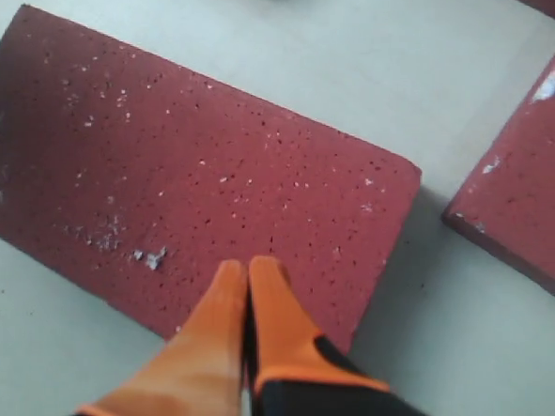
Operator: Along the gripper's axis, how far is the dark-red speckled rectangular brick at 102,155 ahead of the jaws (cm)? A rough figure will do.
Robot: 12 cm
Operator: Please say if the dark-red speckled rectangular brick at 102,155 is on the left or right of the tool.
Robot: left
